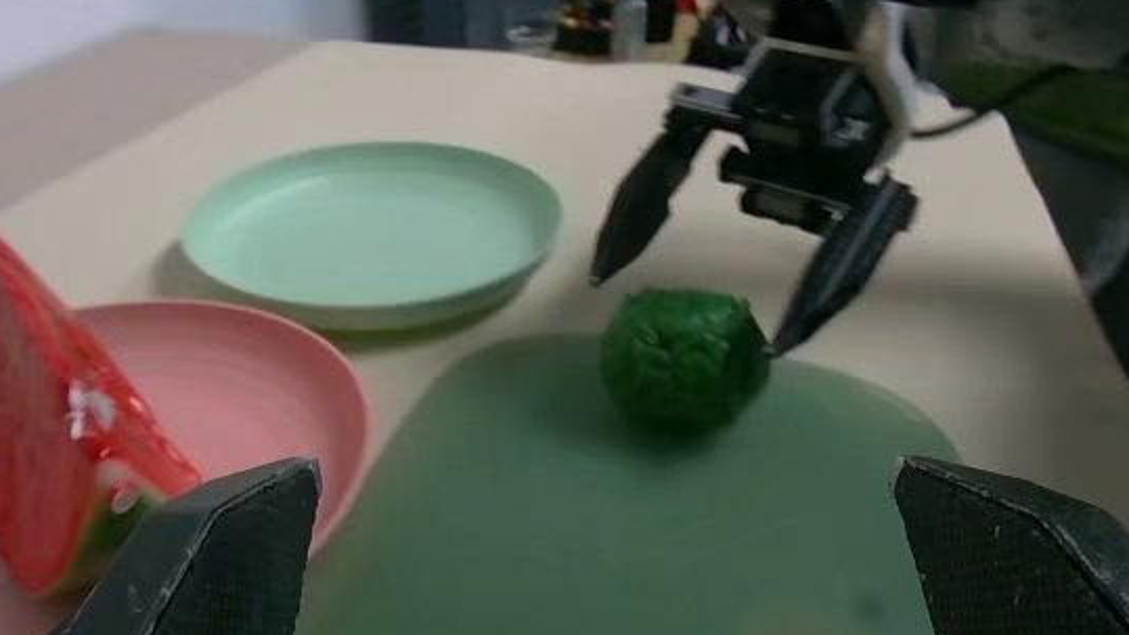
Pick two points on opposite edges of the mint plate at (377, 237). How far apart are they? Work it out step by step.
True size ~ 18.6 cm
Opposite edges: (181, 237), (556, 237)
Size in pixels = 556 - 181 = 375 px
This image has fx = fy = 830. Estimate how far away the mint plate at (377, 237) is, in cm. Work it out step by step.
Depth = focal length * true size / size in pixels = 830 * 18.6 / 375 = 41.2 cm
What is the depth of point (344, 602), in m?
0.247
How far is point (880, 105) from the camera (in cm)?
29.3
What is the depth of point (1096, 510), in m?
0.073
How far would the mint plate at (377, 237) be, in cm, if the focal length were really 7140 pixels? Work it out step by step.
Depth = focal length * true size / size in pixels = 7140 * 18.6 / 375 = 354.1 cm
